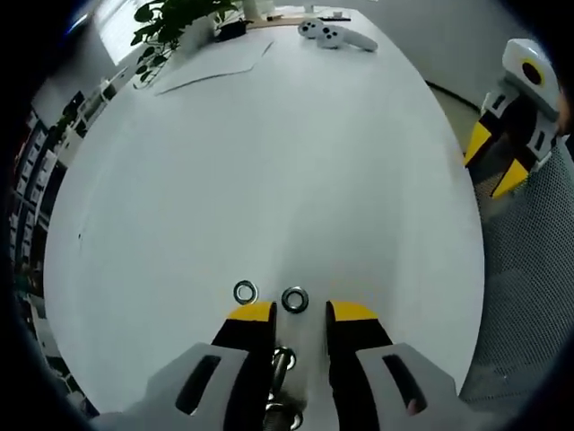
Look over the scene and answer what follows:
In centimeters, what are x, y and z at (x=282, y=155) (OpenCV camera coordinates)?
(-1.5, -6.0, 17.3)

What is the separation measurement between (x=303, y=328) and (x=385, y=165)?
159 millimetres

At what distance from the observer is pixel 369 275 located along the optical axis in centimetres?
13.2

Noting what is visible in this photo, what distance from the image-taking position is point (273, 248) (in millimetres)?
144

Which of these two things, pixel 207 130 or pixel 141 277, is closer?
pixel 141 277

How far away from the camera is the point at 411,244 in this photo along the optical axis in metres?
0.137

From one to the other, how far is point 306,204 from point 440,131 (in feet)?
0.704

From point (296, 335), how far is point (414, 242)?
121 mm

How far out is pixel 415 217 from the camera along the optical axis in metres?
0.145

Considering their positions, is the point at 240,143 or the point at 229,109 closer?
the point at 240,143

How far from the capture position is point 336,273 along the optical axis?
13.5 cm

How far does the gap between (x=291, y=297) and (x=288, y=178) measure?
0.099 m

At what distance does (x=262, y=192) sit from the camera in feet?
0.528

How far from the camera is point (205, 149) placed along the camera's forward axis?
185 mm

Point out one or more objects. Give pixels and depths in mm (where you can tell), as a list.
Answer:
- potted plant (170, 23)
- white table (269, 162): 171 mm
- threaded stud (282, 362)
- white game controller (336, 34)

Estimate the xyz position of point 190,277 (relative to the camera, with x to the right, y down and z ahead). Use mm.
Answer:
(-92, 51, 138)

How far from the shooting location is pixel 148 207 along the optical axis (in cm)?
16.6

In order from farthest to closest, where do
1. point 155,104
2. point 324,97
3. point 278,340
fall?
point 155,104
point 324,97
point 278,340
